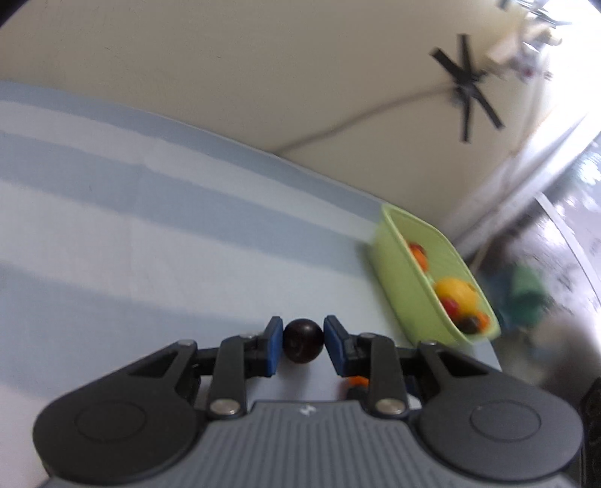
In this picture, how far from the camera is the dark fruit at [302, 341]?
13.7 centimeters
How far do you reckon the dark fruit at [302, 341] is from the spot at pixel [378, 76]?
33.1 centimeters
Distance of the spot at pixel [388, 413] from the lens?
5.7 centimeters
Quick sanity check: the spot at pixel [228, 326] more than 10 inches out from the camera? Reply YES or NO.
NO
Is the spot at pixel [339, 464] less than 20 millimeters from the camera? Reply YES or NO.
NO
